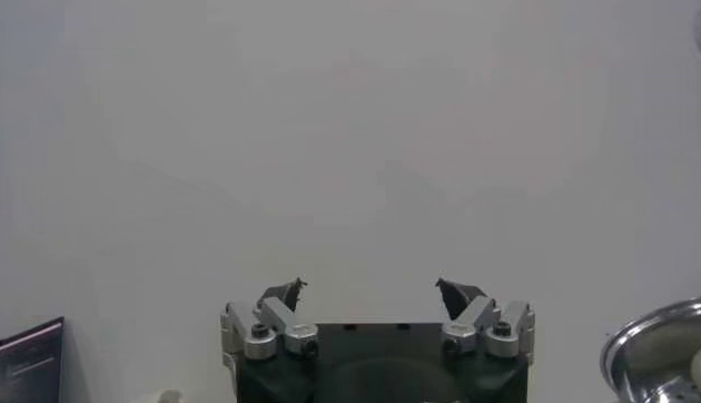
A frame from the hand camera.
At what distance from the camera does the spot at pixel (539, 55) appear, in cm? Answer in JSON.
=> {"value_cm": 61.3}
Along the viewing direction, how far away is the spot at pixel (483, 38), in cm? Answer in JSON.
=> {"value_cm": 62.3}
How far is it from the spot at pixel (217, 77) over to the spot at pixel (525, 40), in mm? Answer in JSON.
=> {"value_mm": 547}
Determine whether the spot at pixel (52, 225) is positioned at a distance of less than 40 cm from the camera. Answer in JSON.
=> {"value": false}
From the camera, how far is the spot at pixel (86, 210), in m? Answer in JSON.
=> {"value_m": 0.711}
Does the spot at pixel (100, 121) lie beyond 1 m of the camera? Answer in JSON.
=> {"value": false}
